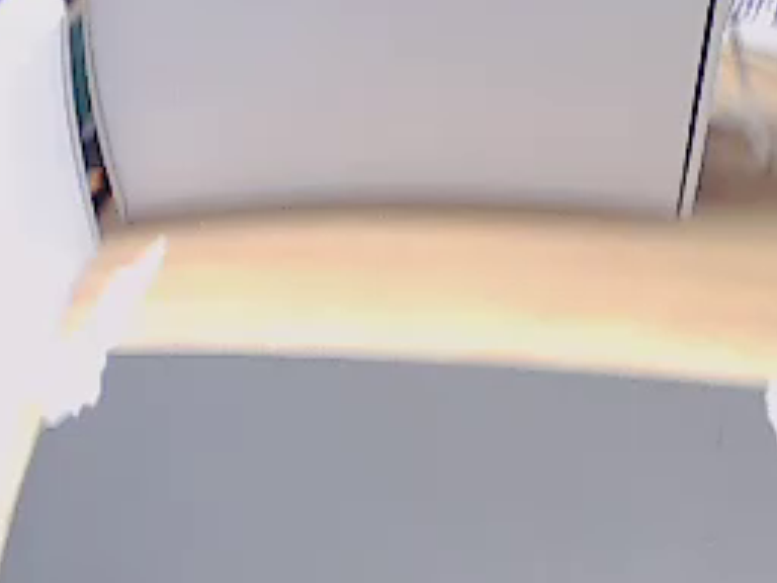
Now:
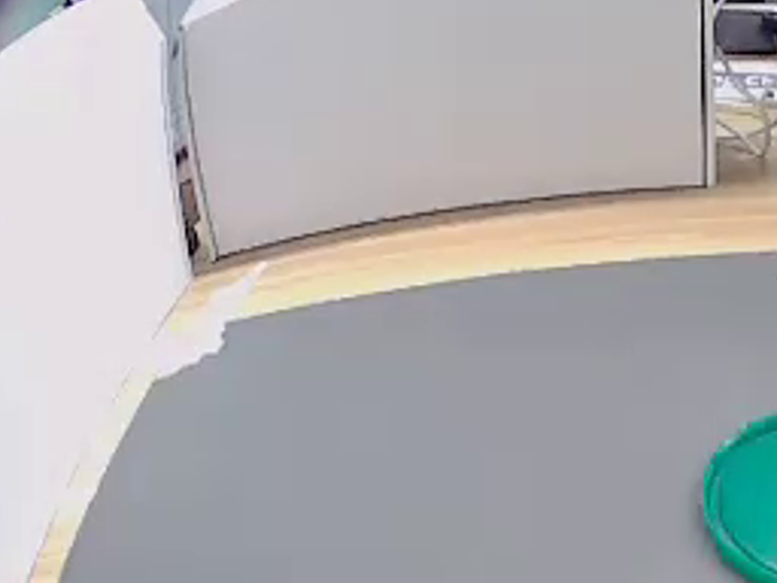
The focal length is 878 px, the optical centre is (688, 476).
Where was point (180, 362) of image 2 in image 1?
[63, 406]
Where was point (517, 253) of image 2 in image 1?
[419, 308]
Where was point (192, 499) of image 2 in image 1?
out of view
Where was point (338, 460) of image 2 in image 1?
out of view
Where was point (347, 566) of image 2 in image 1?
out of view
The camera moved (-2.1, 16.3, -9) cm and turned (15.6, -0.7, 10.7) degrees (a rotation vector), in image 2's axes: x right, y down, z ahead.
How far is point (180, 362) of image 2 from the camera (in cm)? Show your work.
In image 1: (63, 406)
Lens distortion: too large to triangulate
Depth ~ 38.3 cm
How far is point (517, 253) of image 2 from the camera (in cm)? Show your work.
In image 1: (419, 308)
Lens distortion: too large to triangulate
Depth ~ 43.6 cm
